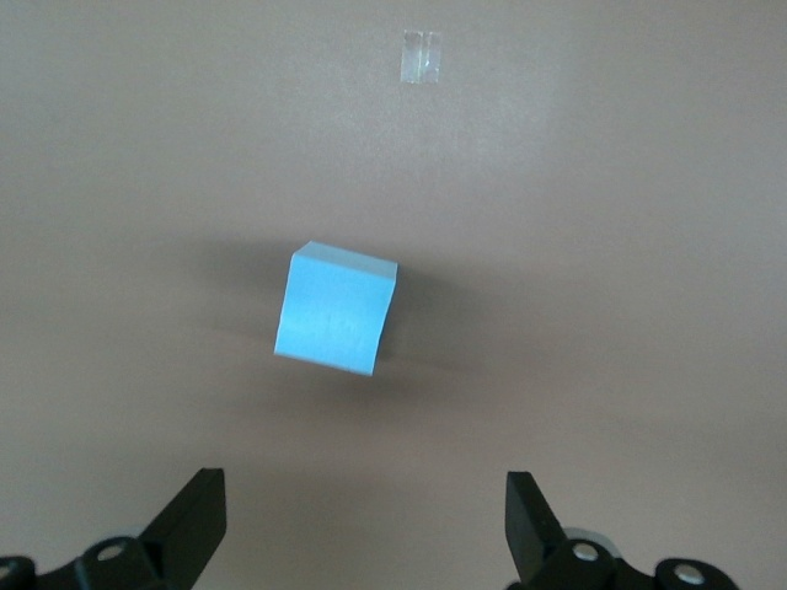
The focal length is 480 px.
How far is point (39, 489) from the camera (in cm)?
36.8
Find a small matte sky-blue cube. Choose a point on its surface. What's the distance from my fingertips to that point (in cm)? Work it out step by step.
Where the fingertips would meet: pixel (367, 480), depth ~ 16.4 cm
Small matte sky-blue cube: pixel (340, 289), depth ~ 27.3 cm
Forward = object depth - fingertip depth = 27.3 - 16.4 = 10.9 cm
Right of the fingertips ~ -2.2 cm
Down from the fingertips ~ -6.8 cm
Straight-line distance = sqrt(forward**2 + right**2 + down**2) = sqrt(10.9**2 + (-2.2)**2 + (-6.8)**2) = 13.0 cm
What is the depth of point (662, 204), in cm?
31.9
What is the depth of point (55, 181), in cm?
31.1
